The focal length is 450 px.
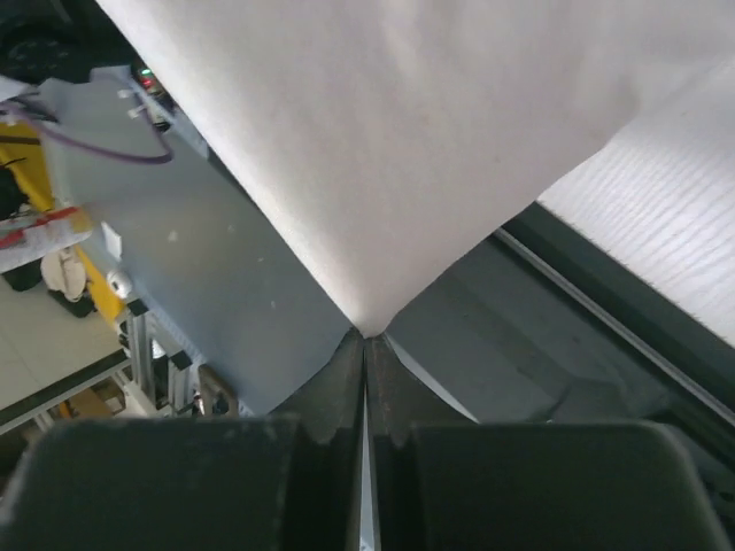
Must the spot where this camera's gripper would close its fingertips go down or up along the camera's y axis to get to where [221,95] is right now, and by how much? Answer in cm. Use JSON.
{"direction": "up", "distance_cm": 7.0}

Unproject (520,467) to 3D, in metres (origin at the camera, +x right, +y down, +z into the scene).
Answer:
(0.011, 0.013, 0.031)

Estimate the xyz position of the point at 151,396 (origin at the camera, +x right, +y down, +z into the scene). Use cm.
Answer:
(-43.6, 24.2, 89.1)

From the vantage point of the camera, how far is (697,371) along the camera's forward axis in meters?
0.235

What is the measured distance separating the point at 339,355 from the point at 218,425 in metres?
0.079

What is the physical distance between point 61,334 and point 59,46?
243.5 cm

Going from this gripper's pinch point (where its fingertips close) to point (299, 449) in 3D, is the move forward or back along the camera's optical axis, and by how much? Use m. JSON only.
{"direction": "back", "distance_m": 0.113}

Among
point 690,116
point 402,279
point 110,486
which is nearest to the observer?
point 110,486

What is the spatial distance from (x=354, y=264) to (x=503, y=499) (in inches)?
4.44

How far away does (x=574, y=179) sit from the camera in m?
0.234

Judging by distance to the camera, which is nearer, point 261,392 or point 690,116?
point 690,116

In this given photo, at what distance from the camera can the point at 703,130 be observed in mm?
191

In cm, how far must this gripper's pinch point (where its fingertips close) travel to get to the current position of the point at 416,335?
20.4

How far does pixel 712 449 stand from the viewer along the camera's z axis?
9.47 inches

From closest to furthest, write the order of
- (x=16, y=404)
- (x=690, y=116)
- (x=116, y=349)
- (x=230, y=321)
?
(x=690, y=116)
(x=230, y=321)
(x=16, y=404)
(x=116, y=349)

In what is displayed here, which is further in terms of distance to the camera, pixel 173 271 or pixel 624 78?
pixel 173 271

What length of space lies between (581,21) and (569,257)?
11.9cm

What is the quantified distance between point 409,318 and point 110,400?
244.9cm

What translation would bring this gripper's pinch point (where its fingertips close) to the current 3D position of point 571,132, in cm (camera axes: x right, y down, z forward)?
(9.8, -8.6, 6.2)

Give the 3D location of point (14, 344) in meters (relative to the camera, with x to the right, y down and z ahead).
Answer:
(-1.747, 0.342, 2.188)

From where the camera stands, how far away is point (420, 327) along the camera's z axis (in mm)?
342

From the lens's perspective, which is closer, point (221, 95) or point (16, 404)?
point (221, 95)

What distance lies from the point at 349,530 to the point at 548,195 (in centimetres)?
22.1

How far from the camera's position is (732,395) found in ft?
0.753

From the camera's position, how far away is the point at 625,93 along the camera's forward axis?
0.666 feet

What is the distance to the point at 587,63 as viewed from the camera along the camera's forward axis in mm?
202

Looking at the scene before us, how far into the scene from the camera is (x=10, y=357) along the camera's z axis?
2.162 meters
